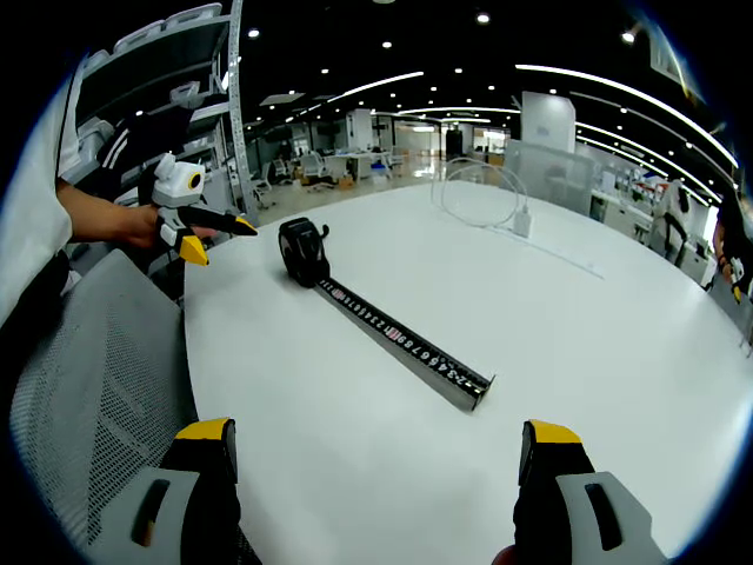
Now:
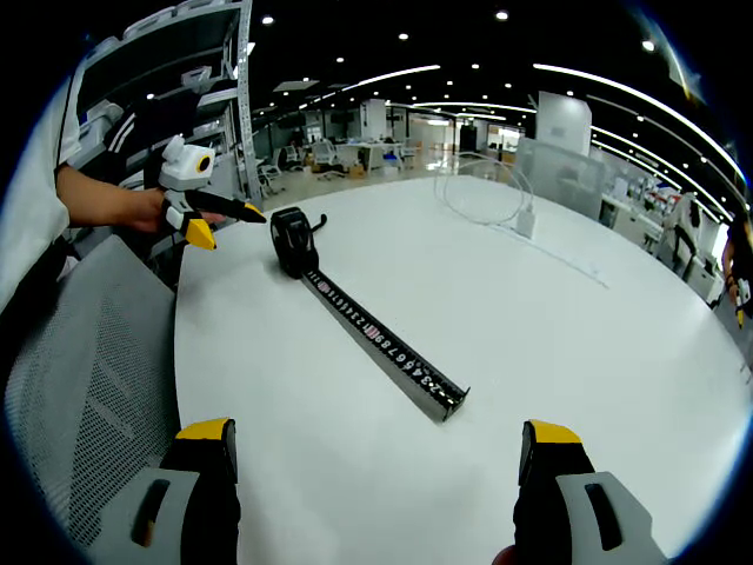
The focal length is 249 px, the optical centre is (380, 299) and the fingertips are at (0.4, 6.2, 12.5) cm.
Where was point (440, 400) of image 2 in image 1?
[468, 391]
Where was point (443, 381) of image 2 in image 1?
[468, 373]
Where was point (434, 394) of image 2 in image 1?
[461, 386]
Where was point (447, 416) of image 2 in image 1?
[476, 404]
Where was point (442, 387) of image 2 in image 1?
[468, 379]
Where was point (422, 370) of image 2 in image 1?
[447, 364]
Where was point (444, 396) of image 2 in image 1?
[470, 386]
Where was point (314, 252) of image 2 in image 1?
[325, 261]
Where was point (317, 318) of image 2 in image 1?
[333, 324]
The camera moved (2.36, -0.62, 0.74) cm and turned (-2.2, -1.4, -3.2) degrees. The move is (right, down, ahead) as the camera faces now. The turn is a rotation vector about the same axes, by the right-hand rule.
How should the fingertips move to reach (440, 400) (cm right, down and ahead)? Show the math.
In image 1: (468, 391)
Lens distortion: too large to triangulate
Depth ≈ 16.4 cm
Right of the camera ≈ 4.3 cm
Down from the camera ≈ 7.2 cm
From the fingertips = (right, down, depth) - fingertips = (4.3, 7.2, 16.4) - (0.4, 6.2, 12.5) = (3.9, 1.0, 3.9) cm
Would closing now pinch that exact spot? no
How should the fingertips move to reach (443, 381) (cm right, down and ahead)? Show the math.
In image 1: (468, 373)
Lens distortion: too large to triangulate
Depth ≈ 17.6 cm
Right of the camera ≈ 4.7 cm
Down from the camera ≈ 6.1 cm
From the fingertips = (right, down, depth) - fingertips = (4.7, 6.1, 17.6) - (0.4, 6.2, 12.5) = (4.3, -0.1, 5.1) cm
Would closing now pinch that exact spot? no
